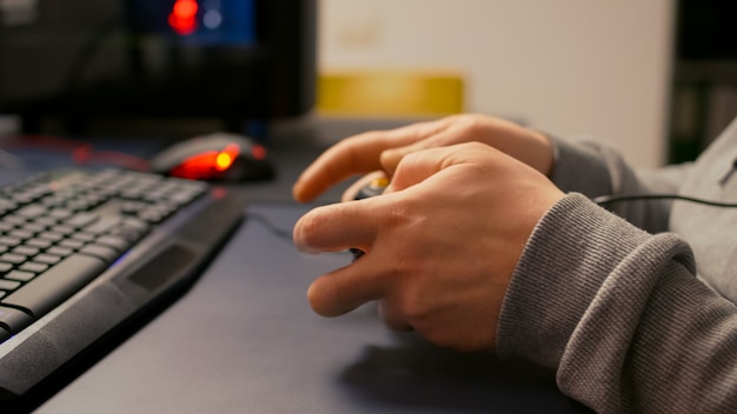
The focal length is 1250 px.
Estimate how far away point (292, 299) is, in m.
0.902
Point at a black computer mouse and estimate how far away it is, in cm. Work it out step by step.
Pixel: (216, 159)
Edges: (152, 159), (270, 159)
Size in the image = 270 - 152 = 118 px
Actual size ≈ 11.5 cm
Distance = focal length * actual size / size in the image = 1250 * 11.5 / 118 = 121.8 cm
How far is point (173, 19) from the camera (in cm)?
145.5
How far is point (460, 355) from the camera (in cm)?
81.7
